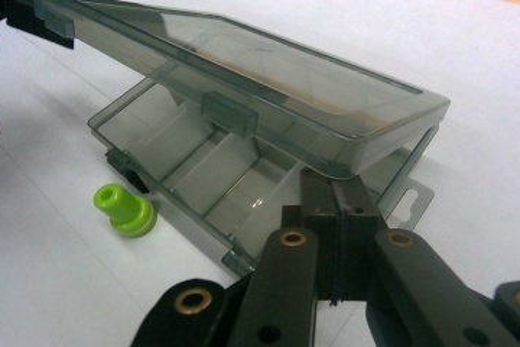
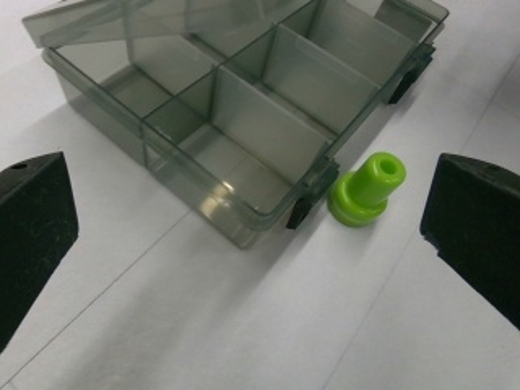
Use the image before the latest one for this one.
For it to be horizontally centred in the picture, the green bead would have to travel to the right.
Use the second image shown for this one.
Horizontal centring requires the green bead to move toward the left.
